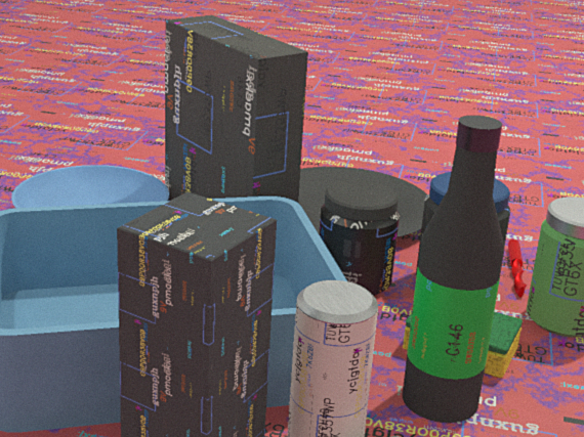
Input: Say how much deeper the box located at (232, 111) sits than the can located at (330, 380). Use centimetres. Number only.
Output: 28.9
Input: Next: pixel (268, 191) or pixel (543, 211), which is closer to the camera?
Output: pixel (268, 191)
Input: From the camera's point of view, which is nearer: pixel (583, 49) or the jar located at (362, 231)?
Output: jar located at (362, 231)
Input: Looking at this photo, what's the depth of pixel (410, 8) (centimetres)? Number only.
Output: 208.2
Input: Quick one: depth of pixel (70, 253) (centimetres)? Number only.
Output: 85.1
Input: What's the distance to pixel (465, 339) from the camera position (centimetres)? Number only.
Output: 68.7
